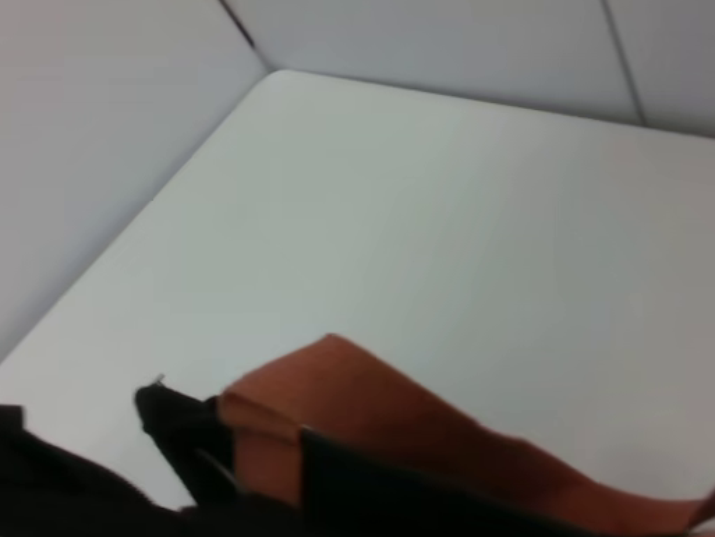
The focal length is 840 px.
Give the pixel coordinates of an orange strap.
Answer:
(374, 407)

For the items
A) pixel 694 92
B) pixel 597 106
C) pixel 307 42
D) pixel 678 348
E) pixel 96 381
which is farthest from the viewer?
pixel 307 42

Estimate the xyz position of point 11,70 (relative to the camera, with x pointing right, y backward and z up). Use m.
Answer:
(-0.285, -0.698, 0.163)

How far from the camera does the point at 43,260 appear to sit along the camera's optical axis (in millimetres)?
759

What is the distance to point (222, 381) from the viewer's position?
1.897 feet

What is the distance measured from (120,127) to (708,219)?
51.5cm

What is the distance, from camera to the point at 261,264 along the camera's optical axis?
64.1 cm

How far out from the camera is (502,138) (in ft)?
1.960

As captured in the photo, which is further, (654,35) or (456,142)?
(456,142)

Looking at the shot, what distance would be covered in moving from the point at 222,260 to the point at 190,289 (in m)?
0.034

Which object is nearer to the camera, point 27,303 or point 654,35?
point 654,35

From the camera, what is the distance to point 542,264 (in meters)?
0.507

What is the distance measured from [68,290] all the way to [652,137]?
50.4cm

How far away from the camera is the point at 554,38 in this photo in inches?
21.04

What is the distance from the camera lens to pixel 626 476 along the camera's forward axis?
402mm

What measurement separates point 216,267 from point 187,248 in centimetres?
5.1

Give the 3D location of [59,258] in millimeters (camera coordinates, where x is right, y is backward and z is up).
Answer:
(-272, -767, 9)

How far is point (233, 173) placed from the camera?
0.746 m
